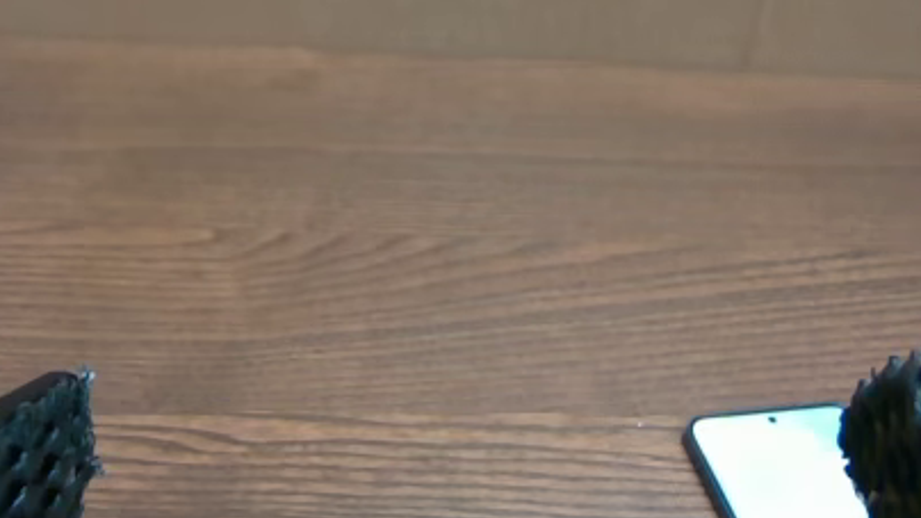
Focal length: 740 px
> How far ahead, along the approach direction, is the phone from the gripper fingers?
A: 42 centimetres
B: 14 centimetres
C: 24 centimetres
B
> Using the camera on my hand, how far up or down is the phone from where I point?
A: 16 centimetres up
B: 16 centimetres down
B
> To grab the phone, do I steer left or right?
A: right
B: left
A
